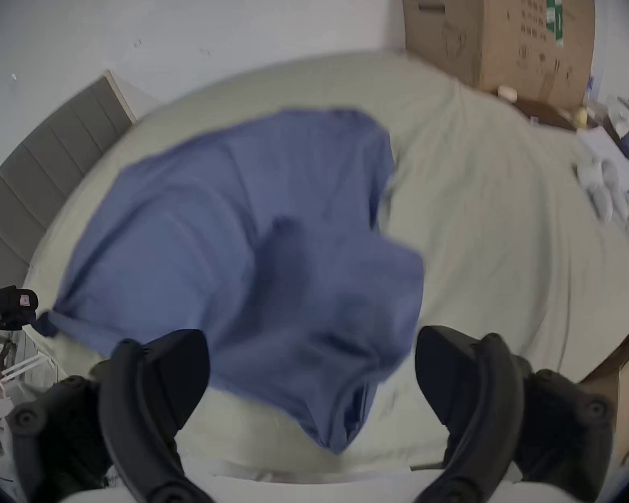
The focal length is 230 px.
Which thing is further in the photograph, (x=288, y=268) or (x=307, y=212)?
(x=307, y=212)

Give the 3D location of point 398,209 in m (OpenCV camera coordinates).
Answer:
(0.093, -0.045, 0.238)

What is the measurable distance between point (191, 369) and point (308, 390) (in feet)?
0.366

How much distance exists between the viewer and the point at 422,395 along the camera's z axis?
14.6cm

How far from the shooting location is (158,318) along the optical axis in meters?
0.215

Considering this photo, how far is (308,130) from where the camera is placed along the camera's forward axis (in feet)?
1.011

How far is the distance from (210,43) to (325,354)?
1.236 meters

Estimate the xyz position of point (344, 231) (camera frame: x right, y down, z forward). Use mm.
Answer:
(30, -20, 229)

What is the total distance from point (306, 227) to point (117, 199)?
0.468m

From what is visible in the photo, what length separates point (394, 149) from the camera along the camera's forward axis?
0.292 meters

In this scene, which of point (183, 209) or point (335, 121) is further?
point (335, 121)

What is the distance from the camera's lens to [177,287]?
230 millimetres

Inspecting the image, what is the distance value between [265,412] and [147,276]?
218 millimetres

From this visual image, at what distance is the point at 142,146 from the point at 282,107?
1.619ft

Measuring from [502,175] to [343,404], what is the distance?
0.334m

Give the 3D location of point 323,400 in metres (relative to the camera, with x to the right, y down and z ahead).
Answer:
(0.008, 0.116, 0.154)

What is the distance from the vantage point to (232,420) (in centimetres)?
15.7

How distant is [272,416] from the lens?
0.158 m

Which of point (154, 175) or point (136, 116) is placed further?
point (136, 116)

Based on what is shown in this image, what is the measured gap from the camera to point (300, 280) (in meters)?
0.211

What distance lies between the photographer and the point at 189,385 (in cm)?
7.4

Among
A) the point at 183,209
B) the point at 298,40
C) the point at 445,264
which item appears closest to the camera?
the point at 445,264

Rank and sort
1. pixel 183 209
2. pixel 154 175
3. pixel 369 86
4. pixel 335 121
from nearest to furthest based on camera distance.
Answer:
1. pixel 183 209
2. pixel 335 121
3. pixel 154 175
4. pixel 369 86
